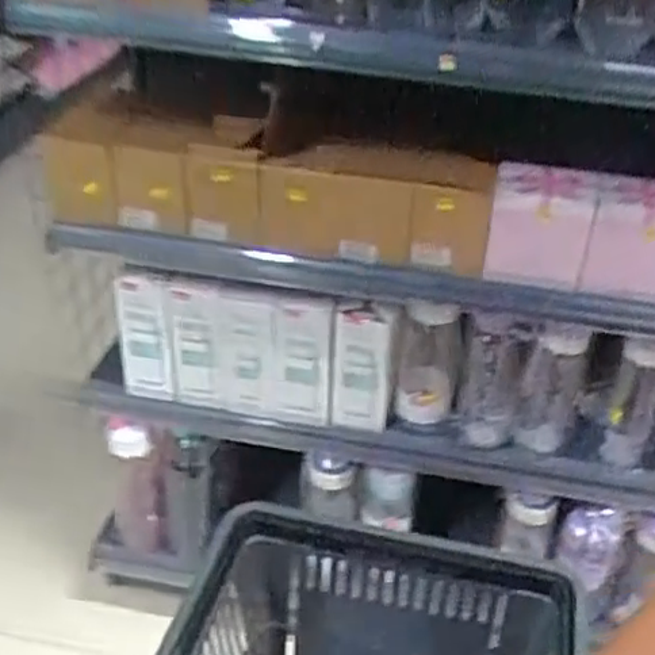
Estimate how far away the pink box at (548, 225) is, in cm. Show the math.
Edge pixels: (550, 166), (533, 285)
Actual span ≈ 15.2 cm
Span in pixels = √((550 − 533)² + (285 − 166)²) = 120 px
Focal length ≈ 810 px
Depth = focal length × actual span / span in pixels = 810 × 15.2 / 120 = 102.6 cm
